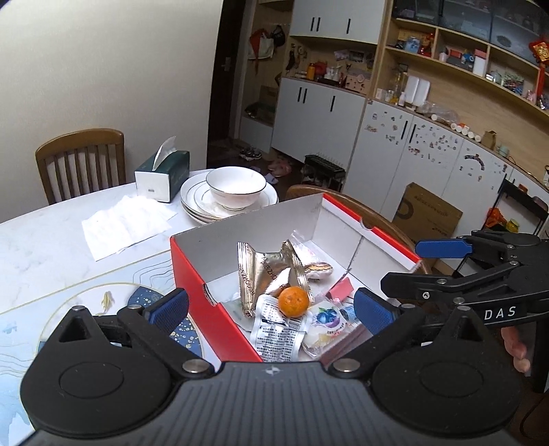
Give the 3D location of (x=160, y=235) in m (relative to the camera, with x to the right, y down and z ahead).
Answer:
(-0.210, 0.012, 0.455)

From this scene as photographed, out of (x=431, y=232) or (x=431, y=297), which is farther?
(x=431, y=232)

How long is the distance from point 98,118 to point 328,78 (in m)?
2.10

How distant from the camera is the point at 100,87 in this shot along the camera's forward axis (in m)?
0.82

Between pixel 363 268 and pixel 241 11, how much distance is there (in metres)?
3.26

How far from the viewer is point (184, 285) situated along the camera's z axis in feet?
1.00

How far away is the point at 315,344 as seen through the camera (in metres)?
0.28

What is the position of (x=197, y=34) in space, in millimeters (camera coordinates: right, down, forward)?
(-368, -962, 962)

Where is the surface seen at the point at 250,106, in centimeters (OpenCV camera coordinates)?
(-25.6, -146.7, 283.7)

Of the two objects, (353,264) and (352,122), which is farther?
(352,122)

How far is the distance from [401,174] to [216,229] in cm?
178.0

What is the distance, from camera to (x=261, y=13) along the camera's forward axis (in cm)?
223.7

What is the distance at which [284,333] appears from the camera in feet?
0.92

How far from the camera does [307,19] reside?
180.2 cm

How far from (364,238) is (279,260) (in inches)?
6.49

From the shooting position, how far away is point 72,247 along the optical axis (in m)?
0.38

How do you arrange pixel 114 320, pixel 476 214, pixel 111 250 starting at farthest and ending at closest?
pixel 476 214, pixel 111 250, pixel 114 320

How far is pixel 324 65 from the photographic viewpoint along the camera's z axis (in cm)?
220.7

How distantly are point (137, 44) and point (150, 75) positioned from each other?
0.18 m

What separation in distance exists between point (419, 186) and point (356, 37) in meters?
1.30

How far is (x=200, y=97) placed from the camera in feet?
3.92

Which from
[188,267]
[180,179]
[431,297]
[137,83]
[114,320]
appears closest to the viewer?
[114,320]

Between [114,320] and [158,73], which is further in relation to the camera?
[158,73]
